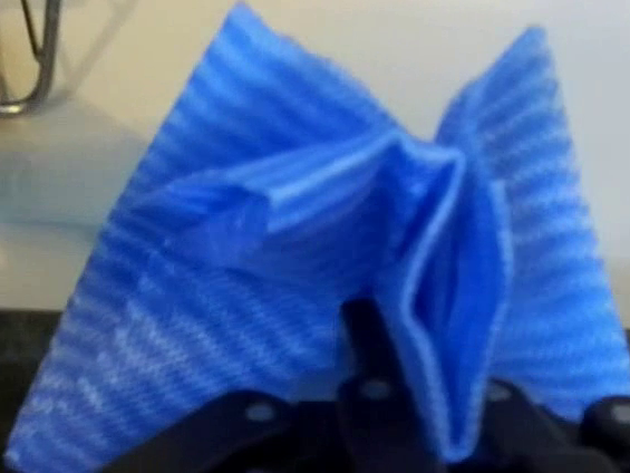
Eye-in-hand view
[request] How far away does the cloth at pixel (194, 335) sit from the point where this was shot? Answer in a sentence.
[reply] The cloth at pixel (194, 335) is at a depth of 15.2 cm.
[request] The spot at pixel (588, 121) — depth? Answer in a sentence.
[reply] From the viewpoint of this photo, the spot at pixel (588, 121) is 33.8 cm away.
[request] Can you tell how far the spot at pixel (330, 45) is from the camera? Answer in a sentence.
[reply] The photo places the spot at pixel (330, 45) at a depth of 30.9 cm.
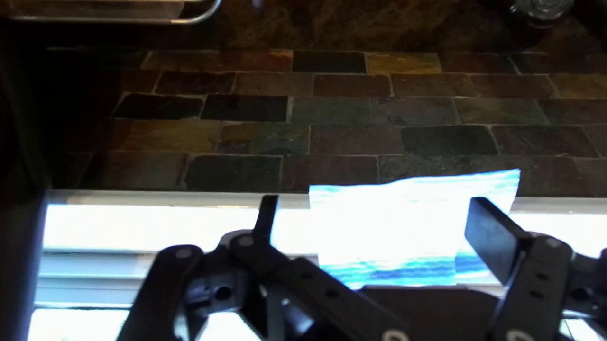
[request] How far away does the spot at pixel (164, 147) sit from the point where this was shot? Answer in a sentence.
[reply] The spot at pixel (164, 147) is at a depth of 37.0 cm.
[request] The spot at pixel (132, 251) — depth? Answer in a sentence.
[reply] From the viewpoint of this photo, the spot at pixel (132, 251) is 36.2 cm away.
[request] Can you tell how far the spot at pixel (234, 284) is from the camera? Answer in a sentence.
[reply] The photo places the spot at pixel (234, 284) at a depth of 11.4 cm.
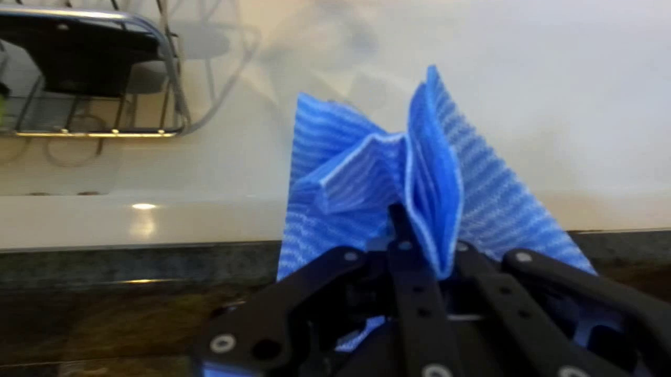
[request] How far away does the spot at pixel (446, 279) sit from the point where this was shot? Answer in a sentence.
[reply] The spot at pixel (446, 279) is at a depth of 11.8 cm.
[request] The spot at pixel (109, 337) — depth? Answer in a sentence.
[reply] From the viewpoint of this photo, the spot at pixel (109, 337) is 25.1 cm away.
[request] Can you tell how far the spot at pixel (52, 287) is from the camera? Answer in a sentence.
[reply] The photo places the spot at pixel (52, 287) at a depth of 18.0 cm.
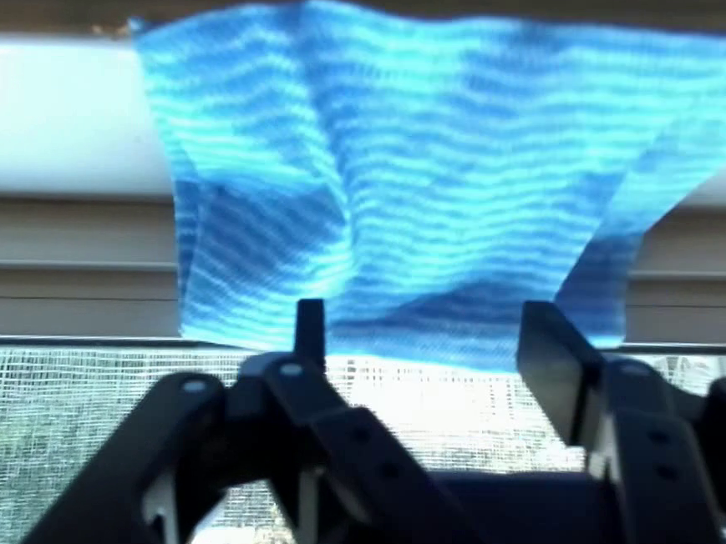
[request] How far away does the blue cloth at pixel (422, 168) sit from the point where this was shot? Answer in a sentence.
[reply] The blue cloth at pixel (422, 168) is at a depth of 16.3 cm.
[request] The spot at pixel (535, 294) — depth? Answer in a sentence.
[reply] From the viewpoint of this photo, the spot at pixel (535, 294) is 20.3 cm away.
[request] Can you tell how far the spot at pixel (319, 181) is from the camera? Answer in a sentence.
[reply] The photo places the spot at pixel (319, 181) at a depth of 16.3 cm.
